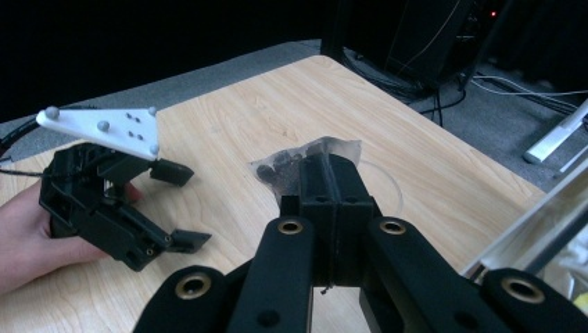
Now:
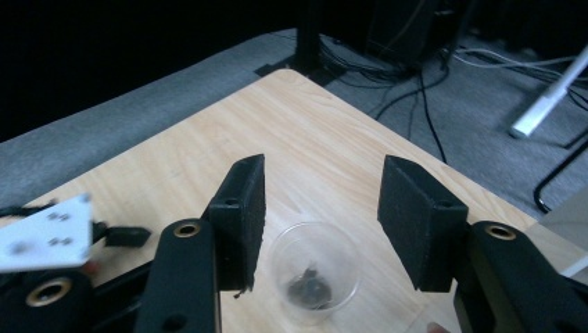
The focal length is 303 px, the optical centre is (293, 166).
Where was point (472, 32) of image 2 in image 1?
[489, 61]
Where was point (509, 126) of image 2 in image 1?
[524, 152]
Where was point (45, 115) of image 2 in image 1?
[75, 93]
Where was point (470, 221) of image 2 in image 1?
[499, 198]
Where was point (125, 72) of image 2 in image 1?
[156, 62]
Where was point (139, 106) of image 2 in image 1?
[162, 98]
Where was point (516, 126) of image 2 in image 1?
[531, 152]
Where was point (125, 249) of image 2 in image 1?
[168, 185]
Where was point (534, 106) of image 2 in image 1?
[550, 134]
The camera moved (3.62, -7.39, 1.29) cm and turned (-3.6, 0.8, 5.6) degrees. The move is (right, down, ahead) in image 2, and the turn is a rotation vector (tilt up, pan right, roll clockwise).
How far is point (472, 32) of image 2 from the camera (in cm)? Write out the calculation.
Match in image 1: (489, 61)
Lens distortion: small
Corrected for the turn = (489, 61) rotated by (3.6, -0.8, -5.6) degrees = (476, 21)
Disparity in y = 21 - 32 = -11 px
Pixels from centre = 21 - 166 = -145 px
Depth = (focal length × move down - pixels from centre × move ahead) / disparity = (303 × (-7.39) - (-145) × 1.29) / (-11) = (-2239.17 - (-187.05)) / (-11) = -2052.12 / (-11) = 186.6 cm
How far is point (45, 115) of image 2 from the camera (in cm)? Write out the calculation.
Match in image 1: (75, 93)
Lens distortion: small
Corrected for the turn = (75, 93) rotated by (3.6, -0.8, -5.6) degrees = (58, 94)
Disparity in y = 94 - 115 = -21 px
Pixels from centre = 94 - 166 = -72 px
Depth = (focal length × move down - pixels from centre × move ahead) / disparity = (303 × (-7.39) - (-72) × 1.29) / (-21) = (-2239.17 - (-92.88)) / (-21) = -2146.29 / (-21) = 102.2 cm
